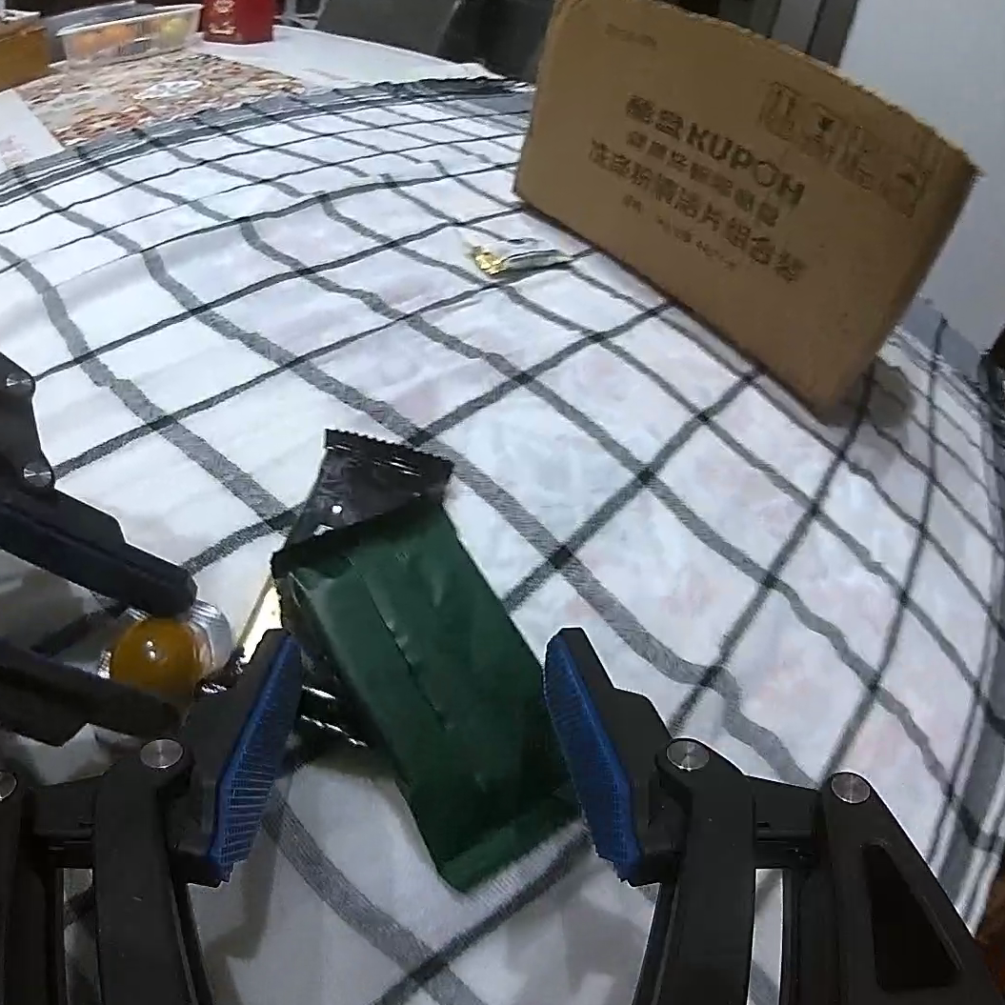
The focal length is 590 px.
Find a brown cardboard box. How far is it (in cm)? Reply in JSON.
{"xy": [745, 176], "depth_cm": 21.6}
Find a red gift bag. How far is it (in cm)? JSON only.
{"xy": [242, 0], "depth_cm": 69.3}
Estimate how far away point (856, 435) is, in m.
0.24
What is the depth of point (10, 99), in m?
0.55
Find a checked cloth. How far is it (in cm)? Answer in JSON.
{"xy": [215, 289], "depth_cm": 24.3}
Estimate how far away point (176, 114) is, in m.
0.43
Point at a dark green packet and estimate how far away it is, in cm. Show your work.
Pixel: (438, 675)
Opposite edges: (357, 726), (517, 632)
Size in pixels = sqrt((517 - 357)**2 + (726 - 632)**2) = 186 px
Real size ~ 4.2 cm
Distance = focal length * real size / size in pixels = 590 * 4.2 / 186 = 13.3 cm
